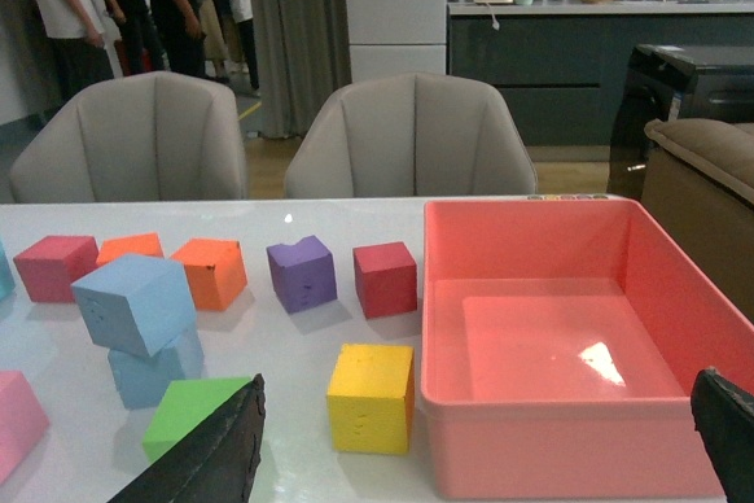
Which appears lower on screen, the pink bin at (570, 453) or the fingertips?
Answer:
In the shot, the pink bin at (570, 453) appears lower than the fingertips.
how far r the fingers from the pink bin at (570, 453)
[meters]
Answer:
The pink bin is 0.277 meters away.
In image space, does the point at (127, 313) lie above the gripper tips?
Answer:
Yes.
